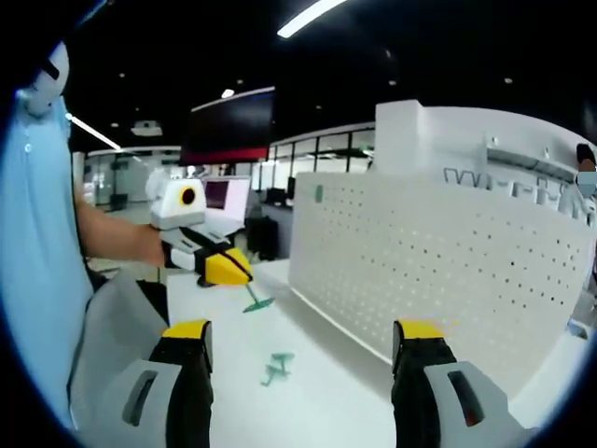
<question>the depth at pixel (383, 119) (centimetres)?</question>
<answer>247.1</answer>
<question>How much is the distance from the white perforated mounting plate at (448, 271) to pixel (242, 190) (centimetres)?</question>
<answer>89.9</answer>
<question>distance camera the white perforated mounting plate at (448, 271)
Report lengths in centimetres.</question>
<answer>24.3</answer>
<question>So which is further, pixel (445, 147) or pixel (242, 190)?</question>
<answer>pixel (445, 147)</answer>
